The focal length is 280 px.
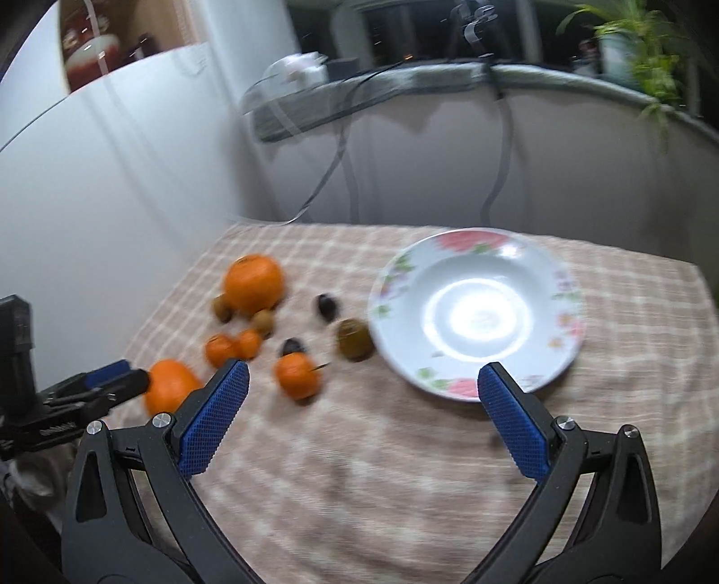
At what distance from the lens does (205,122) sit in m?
0.403

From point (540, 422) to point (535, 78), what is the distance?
41.8 cm

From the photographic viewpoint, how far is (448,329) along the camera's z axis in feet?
0.733

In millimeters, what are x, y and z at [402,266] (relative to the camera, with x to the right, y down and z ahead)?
(38, -16, 256)

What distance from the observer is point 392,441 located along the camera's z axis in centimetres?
17.0

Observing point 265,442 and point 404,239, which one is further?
point 404,239

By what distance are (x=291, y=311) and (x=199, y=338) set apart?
0.125 metres

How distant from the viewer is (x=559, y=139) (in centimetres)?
29.5

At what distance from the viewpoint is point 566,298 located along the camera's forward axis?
0.184m

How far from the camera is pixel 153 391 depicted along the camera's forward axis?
17.3 centimetres

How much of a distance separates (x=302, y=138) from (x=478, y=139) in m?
0.316

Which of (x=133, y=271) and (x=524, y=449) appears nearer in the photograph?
(x=524, y=449)

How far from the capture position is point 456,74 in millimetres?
292

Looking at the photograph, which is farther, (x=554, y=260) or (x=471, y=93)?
(x=471, y=93)

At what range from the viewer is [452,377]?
0.576 ft

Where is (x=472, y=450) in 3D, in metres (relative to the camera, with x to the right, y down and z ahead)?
(0.074, 0.112, 0.151)

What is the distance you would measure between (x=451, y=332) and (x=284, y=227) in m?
0.315

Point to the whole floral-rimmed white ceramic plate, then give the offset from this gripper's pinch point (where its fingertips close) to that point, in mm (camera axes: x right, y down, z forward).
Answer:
(476, 309), offset (100, -13, 100)
